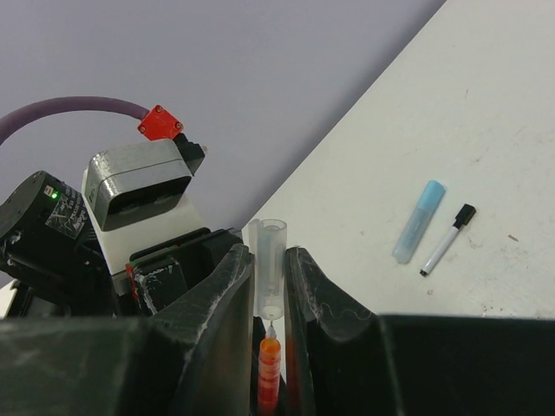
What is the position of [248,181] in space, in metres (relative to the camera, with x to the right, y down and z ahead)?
(-0.056, -0.050, 0.722)

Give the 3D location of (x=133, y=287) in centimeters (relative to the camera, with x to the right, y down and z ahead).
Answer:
(-7.5, 4.1, 19.6)

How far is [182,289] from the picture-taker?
193mm

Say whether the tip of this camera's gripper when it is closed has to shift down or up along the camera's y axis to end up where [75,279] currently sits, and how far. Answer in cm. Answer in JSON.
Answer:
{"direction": "down", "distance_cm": 3.0}

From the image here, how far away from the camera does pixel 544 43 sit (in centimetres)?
53.1

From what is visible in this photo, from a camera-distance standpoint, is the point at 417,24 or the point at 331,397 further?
the point at 417,24

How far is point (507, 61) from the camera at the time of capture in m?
0.553

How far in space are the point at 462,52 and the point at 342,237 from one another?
0.370 m

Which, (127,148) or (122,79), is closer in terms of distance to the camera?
(127,148)

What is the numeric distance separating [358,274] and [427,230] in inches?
4.31

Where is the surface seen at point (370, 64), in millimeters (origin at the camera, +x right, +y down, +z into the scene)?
(181, -279, 729)

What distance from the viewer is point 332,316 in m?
0.080

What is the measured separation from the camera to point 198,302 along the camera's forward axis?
0.087 m

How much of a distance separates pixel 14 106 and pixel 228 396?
586 mm

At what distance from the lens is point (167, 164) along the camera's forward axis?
0.592 ft

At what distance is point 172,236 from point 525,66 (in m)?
0.563

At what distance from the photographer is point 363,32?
0.691 meters

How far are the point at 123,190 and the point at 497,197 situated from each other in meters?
0.446

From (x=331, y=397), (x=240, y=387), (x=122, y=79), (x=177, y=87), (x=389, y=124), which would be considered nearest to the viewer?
(x=331, y=397)

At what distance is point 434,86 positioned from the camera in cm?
61.8

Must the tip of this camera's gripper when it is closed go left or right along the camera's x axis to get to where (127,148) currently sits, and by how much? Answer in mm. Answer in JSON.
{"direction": "left", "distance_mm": 67}

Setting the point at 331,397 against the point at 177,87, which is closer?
the point at 331,397

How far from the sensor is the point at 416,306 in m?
0.450

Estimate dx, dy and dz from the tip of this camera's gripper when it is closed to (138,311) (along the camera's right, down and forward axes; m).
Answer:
(-0.074, 0.039, 0.058)

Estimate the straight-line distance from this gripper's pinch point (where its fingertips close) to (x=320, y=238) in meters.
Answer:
0.458

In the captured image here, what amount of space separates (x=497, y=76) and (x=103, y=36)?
1.865ft

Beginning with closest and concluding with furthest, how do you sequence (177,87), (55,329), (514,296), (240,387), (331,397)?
(55,329)
(331,397)
(240,387)
(514,296)
(177,87)
